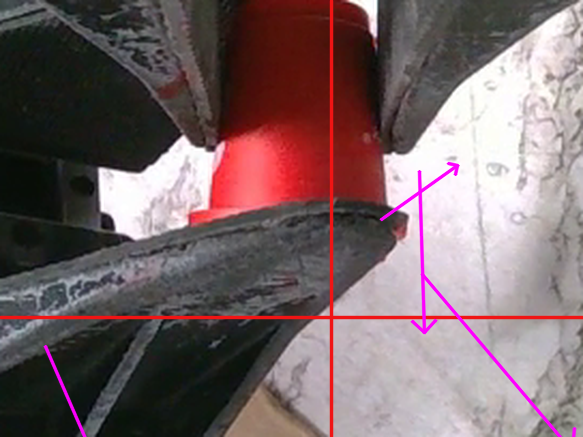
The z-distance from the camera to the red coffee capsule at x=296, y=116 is 12.9 centimetres.
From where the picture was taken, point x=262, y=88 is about 13.2 centimetres away.
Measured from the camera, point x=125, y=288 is 11.5 centimetres away.
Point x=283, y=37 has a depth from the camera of 13.3 centimetres.
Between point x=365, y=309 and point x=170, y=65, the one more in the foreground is point x=170, y=65.
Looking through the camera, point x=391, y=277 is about 38.8 centimetres away.
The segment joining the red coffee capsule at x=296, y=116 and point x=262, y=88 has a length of 0.8 centimetres.
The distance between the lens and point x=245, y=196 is 12.8 centimetres.
